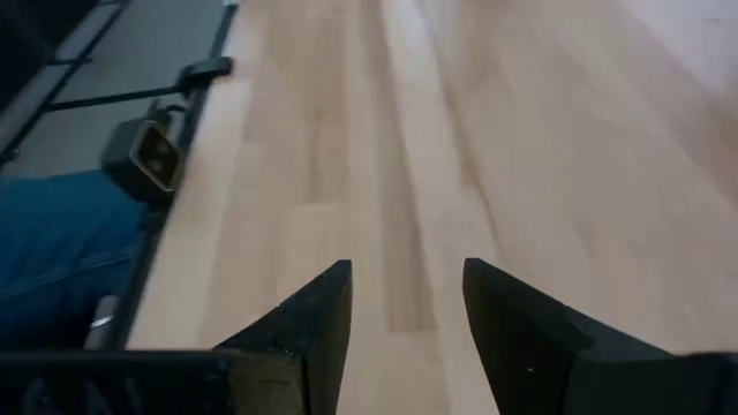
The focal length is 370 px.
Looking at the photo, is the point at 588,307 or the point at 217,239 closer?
the point at 588,307

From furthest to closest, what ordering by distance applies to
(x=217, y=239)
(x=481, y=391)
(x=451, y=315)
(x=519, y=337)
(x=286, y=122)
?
(x=286, y=122), (x=217, y=239), (x=451, y=315), (x=481, y=391), (x=519, y=337)

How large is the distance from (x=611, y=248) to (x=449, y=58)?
22.1 cm

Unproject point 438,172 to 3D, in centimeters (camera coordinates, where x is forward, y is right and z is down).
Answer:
(26.6, 4.9, -2.6)

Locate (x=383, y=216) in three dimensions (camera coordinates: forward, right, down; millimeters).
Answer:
(250, 9, 4)

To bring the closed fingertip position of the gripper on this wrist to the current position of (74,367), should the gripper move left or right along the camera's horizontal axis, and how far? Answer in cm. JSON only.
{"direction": "left", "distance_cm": 3.9}

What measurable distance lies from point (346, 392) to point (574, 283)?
0.447ft

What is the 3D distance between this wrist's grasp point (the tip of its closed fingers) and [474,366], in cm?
10.7

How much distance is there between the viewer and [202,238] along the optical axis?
0.261 metres

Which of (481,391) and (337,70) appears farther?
(337,70)

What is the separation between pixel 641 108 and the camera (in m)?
0.275

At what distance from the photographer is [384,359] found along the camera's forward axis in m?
0.196

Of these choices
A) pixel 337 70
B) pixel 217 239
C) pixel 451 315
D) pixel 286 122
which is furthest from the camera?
pixel 337 70

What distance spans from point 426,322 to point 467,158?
0.125m

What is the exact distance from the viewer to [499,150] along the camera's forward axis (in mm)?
270

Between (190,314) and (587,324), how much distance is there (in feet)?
0.732

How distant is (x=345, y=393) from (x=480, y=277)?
0.130 m

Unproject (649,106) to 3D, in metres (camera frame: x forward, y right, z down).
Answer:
(0.276, 0.208, -0.077)

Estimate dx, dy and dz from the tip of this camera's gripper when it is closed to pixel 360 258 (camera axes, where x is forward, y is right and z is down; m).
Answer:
(0.124, -0.017, 0.012)

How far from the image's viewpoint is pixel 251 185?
0.285m

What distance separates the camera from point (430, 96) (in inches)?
12.51

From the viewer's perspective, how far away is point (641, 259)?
0.207 metres

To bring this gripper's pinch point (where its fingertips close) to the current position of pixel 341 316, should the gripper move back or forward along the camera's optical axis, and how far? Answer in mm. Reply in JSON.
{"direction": "back", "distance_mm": 25}

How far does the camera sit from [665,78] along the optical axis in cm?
29.1

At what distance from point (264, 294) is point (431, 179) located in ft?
0.442

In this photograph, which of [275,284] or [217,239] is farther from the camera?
[217,239]

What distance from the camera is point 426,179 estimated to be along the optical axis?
0.865 feet
